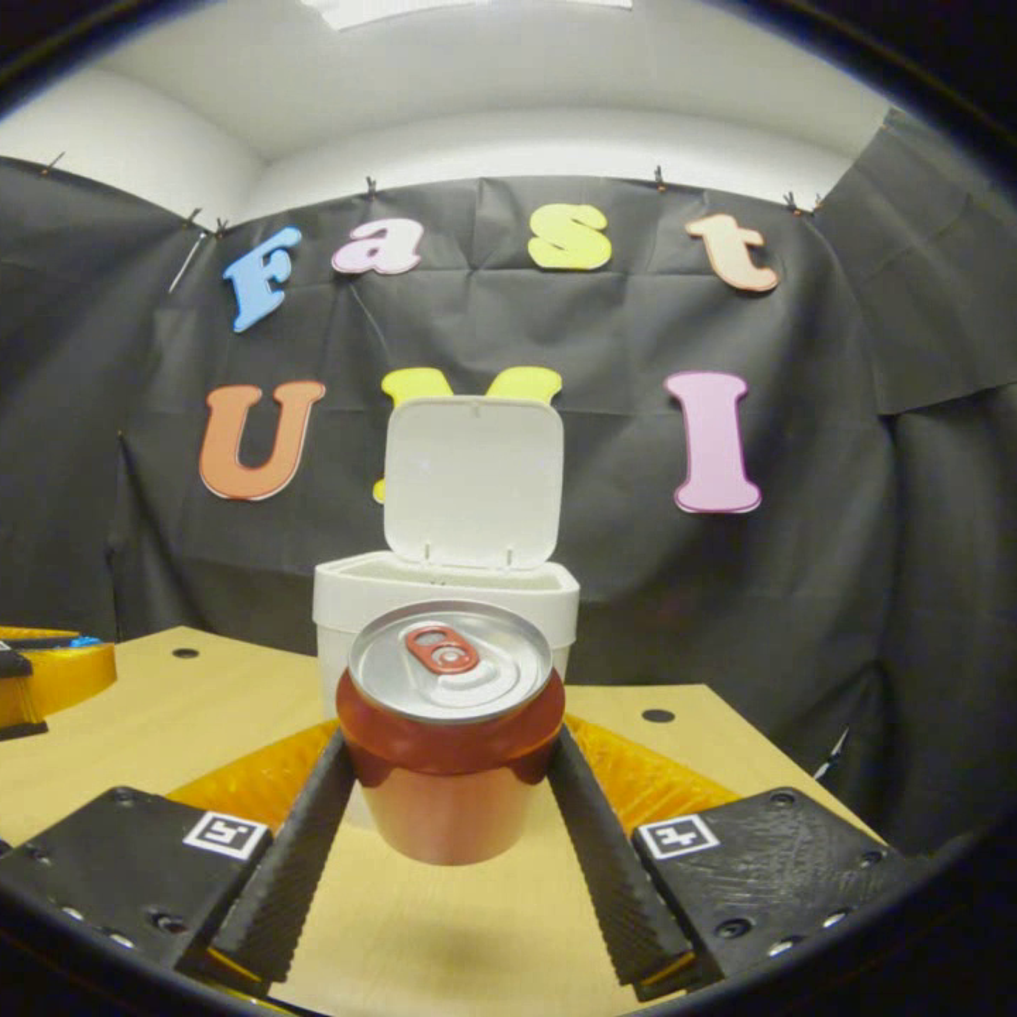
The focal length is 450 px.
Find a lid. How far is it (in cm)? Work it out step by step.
Position in the image: (475, 447)
Edge pixels: (385, 476), (561, 487)
Size in pixels = √((561 − 385)² + (487 − 476)²) = 176 px
Actual size ≈ 19.4 cm
Distance from the camera = focal length × actual size ÷ size in pixels = 450 × 19.4 ÷ 176 = 49.6 cm
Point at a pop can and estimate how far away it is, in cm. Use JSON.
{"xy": [449, 694], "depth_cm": 10.8}
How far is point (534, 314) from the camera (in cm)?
83.2
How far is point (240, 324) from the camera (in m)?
0.951
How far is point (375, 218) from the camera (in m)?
0.915
